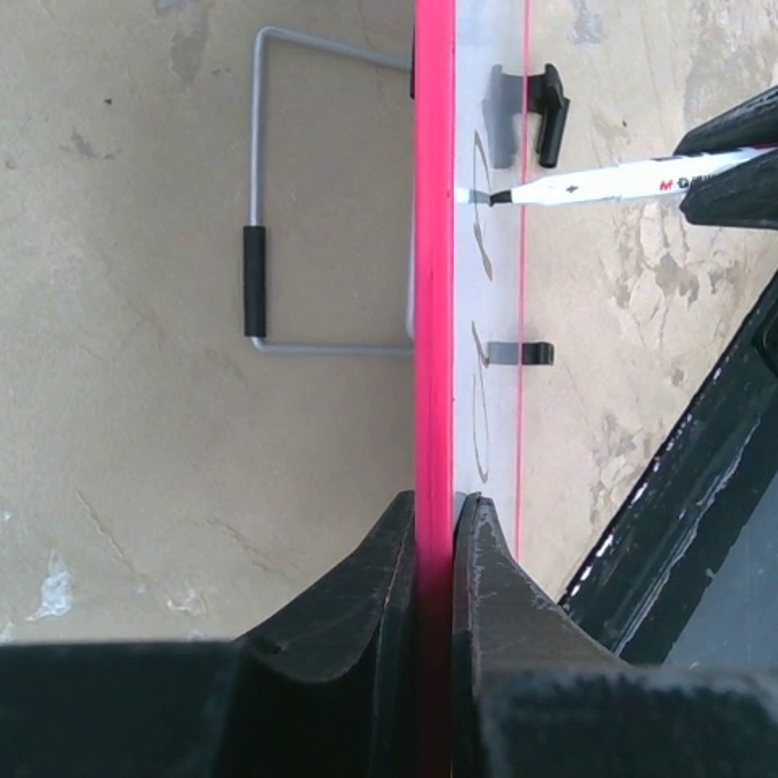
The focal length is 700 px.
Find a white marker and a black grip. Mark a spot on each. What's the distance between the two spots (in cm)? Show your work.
White marker: at (654, 177), depth ≈ 18.4 cm
Black grip: at (253, 234), depth ≈ 33.1 cm
Difference across the image ≈ 15.6 cm
Depth difference = 33.1 - 18.4 = 14.7 cm
Straight-line distance = √(difference across the image² + depth difference²) = √(15.6² + 14.7²) = 21.4 cm
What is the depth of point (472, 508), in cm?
13.1
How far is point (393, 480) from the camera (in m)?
0.39
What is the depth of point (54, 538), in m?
0.30
